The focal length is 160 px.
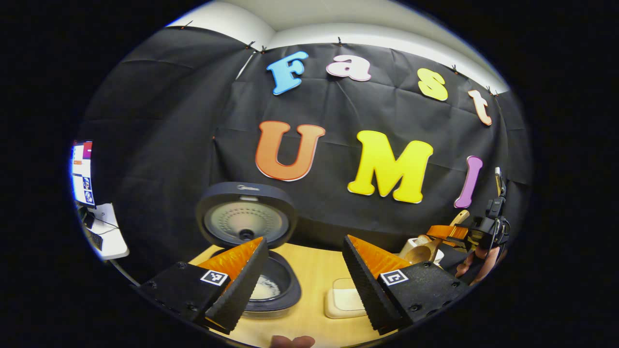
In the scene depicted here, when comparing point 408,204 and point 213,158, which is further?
point 213,158

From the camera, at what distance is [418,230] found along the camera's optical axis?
19.87 inches

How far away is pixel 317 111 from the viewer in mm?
613

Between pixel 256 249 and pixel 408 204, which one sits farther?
pixel 408 204

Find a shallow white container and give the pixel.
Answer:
(345, 301)

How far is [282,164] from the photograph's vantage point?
64.5 cm

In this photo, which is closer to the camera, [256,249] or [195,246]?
[256,249]

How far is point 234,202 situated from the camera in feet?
0.764

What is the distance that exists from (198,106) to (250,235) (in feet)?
2.491

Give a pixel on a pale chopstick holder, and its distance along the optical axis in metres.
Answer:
(411, 245), 0.450 metres

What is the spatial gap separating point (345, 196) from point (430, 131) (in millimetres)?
479

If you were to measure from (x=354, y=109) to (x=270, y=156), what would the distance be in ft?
1.406

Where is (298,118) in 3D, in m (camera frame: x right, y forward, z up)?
(-0.047, 0.638, 0.292)

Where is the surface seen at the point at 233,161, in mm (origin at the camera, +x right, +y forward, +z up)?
(-368, 681, 78)

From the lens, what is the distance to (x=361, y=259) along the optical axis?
9.4 centimetres

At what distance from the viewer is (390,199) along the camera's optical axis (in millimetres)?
530

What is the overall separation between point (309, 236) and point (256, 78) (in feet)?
3.249

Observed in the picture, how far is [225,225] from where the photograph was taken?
0.282 metres

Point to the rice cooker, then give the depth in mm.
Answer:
[271, 285], 314 mm

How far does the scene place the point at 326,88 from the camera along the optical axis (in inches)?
23.20
